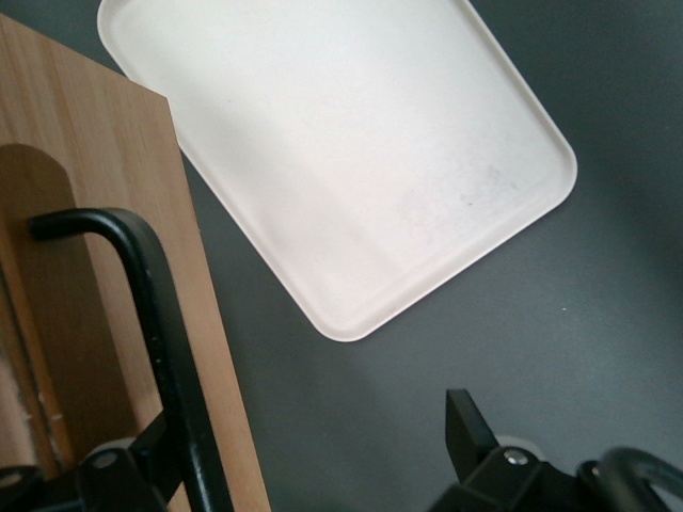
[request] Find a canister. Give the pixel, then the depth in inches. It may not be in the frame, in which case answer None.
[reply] None
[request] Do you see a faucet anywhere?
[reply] No.
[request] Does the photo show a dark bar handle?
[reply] Yes.
